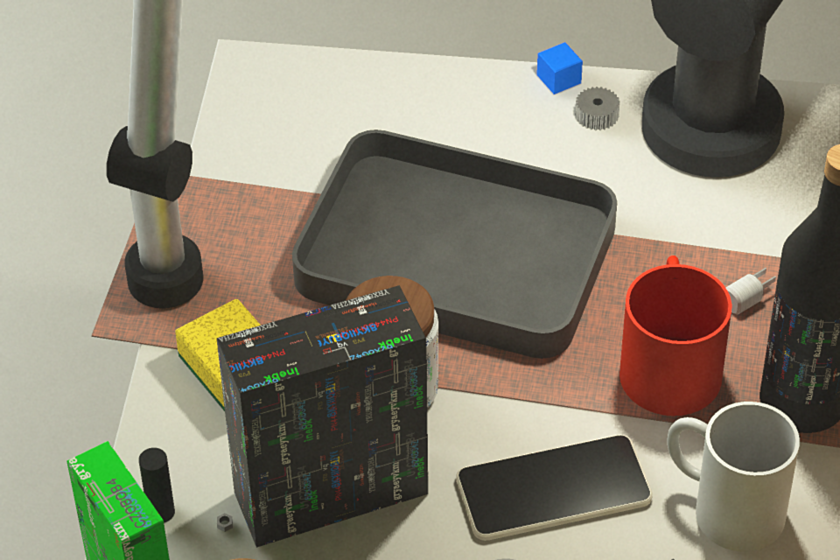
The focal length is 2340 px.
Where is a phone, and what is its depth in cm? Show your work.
Pixel: (553, 486)
Edge pixels: (464, 506), (641, 467)
Apparent size = sqrt((641 - 464)^2 + (506 - 467)^2) = 181 px
Real size ≈ 15.6 cm
Distance from the camera = focal length * real size / apparent size = 2340 * 15.6 / 181 = 201.7 cm
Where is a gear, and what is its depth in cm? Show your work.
Pixel: (597, 108)
Edge pixels: (575, 108), (619, 108)
Apparent size = 619 - 575 = 44 px
Real size ≈ 4.2 cm
Distance from the camera = focal length * real size / apparent size = 2340 * 4.2 / 44 = 223.4 cm
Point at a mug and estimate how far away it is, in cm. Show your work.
Pixel: (675, 317)
Edge pixels: (669, 415), (682, 264)
Apparent size = sqrt((682 - 669)^2 + (415 - 264)^2) = 152 px
Real size ≈ 13.2 cm
Distance from the camera = focal length * real size / apparent size = 2340 * 13.2 / 152 = 203.2 cm
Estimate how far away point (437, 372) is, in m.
2.035
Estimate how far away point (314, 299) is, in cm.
213.4
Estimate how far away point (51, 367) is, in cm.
309.9
